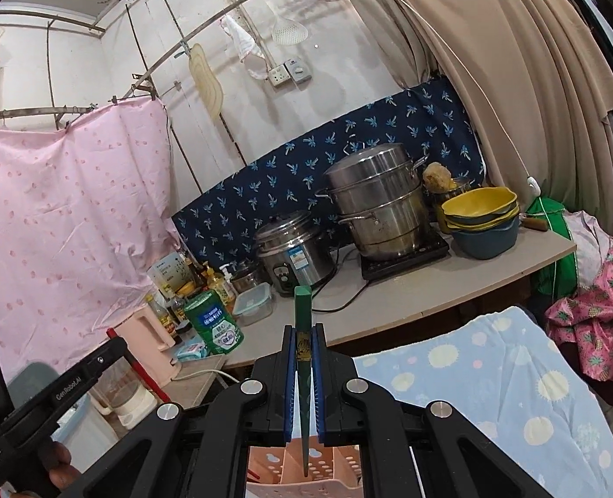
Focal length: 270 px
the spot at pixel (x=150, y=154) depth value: 1.11 m
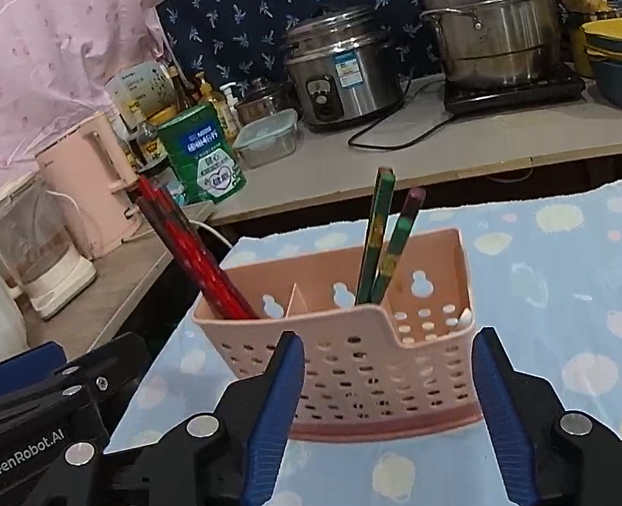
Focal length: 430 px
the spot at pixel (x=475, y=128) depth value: 0.72 m
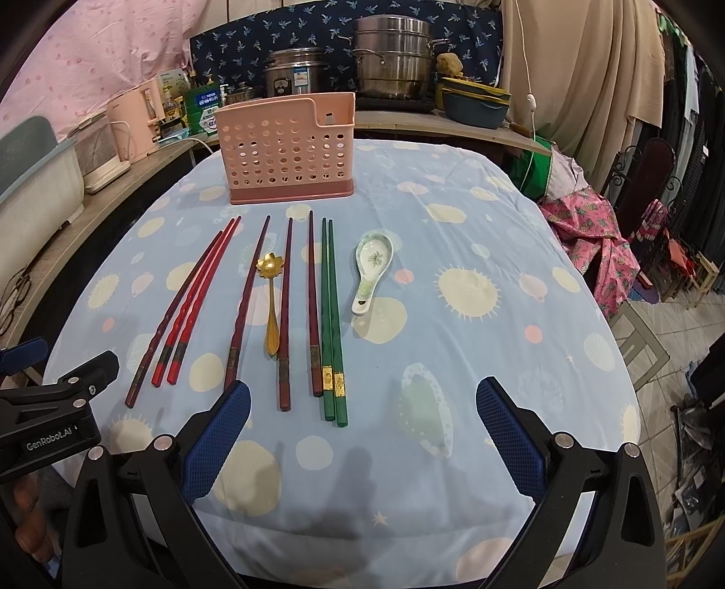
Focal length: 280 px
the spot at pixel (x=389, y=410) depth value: 0.18 m
